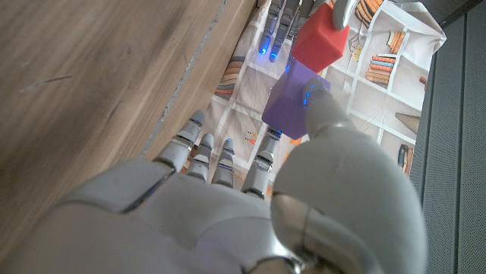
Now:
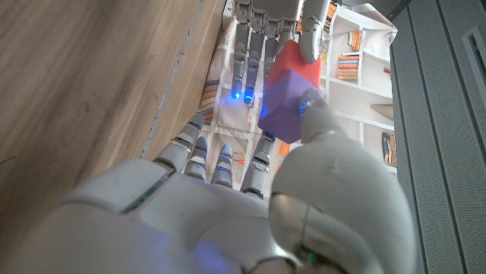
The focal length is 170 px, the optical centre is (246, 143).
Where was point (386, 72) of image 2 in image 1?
[421, 82]
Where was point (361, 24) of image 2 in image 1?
[407, 25]
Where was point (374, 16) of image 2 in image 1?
[424, 18]
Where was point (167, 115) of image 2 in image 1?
[192, 79]
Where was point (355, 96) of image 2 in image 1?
[381, 101]
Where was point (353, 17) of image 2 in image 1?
[399, 16]
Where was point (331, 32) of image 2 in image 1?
[371, 28]
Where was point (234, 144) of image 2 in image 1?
[248, 123]
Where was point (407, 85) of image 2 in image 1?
[442, 103]
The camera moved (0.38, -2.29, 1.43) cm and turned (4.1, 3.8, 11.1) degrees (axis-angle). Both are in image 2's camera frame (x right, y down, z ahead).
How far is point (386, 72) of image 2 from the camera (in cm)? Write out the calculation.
In image 1: (421, 82)
Lens distortion: small, but non-square pixels can throw off triangulation
Depth by eye ≈ 79.3 cm
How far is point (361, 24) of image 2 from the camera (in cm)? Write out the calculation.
In image 1: (407, 25)
Lens distortion: small, but non-square pixels can throw off triangulation
Depth by eye ≈ 83.7 cm
